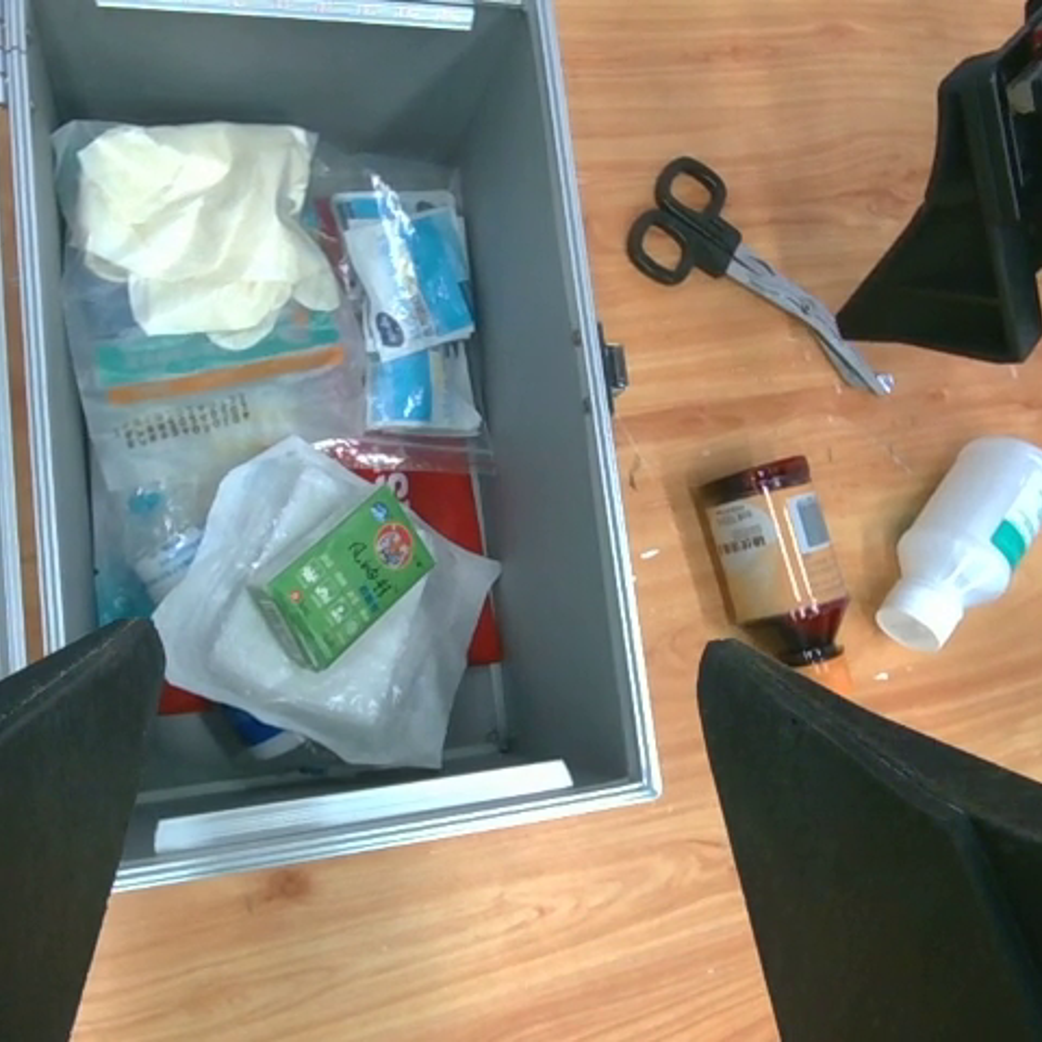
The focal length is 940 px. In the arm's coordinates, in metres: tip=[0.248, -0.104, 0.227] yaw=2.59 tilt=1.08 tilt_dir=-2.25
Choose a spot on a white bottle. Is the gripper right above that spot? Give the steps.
White bottle: at (1004, 487)
Going straight down, the gripper lands at: (309, 679)
Gap right in the picture ≈ 0.299 m
Gap up in the picture ≈ 0.091 m
Picture right, in the arm's axes = (cos(yaw), sin(yaw)) = (cos(2.59), sin(2.59)) = (-0.852, 0.524)
Picture up, in the arm's axes = (-sin(yaw), cos(yaw)) = (-0.524, -0.852)
Move = gap right × picture right + gap up × picture up = 0.299 × (-0.852, 0.524) + 0.091 × (-0.524, -0.852) = (-0.302, 0.079) m
New position = tip + move = (0.248, -0.104) + (-0.302, 0.079) = (-0.054, -0.025) m
Length of the move = √((-0.302)² + 0.079²) = 0.312 m
Lined up (within 0.02 m)? 0.312 ≥ 0.02, so no
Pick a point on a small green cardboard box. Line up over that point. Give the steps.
Small green cardboard box: at (357, 565)
Going straight down, the gripper lands at: (309, 679)
Gap right in the picture ≈ 0.013 m
Gap up in the picture ≈ 0.036 m
Picture right, in the arm's axes = (cos(yaw), sin(yaw)) = (cos(2.59), sin(2.59)) = (-0.852, 0.524)
Picture up, in the arm's axes = (-sin(yaw), cos(yaw)) = (-0.524, -0.852)
Move = gap right × picture right + gap up × picture up = 0.013 × (-0.852, 0.524) + 0.036 × (-0.524, -0.852) = (-0.030, -0.024) m
New position = tip + move = (0.248, -0.104) + (-0.030, -0.024) = (0.218, -0.128) m
Length of the move = √((-0.030)² + (-0.024)²) = 0.038 m
Lined up before the move (within 0.02 m)? 0.038 ≥ 0.02, so no
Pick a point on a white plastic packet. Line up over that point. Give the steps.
White plastic packet: at (370, 706)
Going straight down, the gripper lands at: (309, 679)
Gap right in the picture ≈ 0.021 m
Gap up in the picture ≈ -0.008 m
Picture right, in the arm's axes = (cos(yaw), sin(yaw)) = (cos(2.59), sin(2.59)) = (-0.852, 0.524)
Picture up, in the arm's axes = (-sin(yaw), cos(yaw)) = (-0.524, -0.852)
Move = gap right × picture right + gap up × picture up = 0.021 × (-0.852, 0.524) + (-0.008) × (-0.524, -0.852) = (-0.014, 0.018) m
New position = tip + move = (0.248, -0.104) + (-0.014, 0.018) = (0.234, -0.086) m
Length of the move = √((-0.014)² + 0.018²) = 0.023 m
Lined up before the move (within 0.02 m)? 0.023 ≥ 0.02, so no
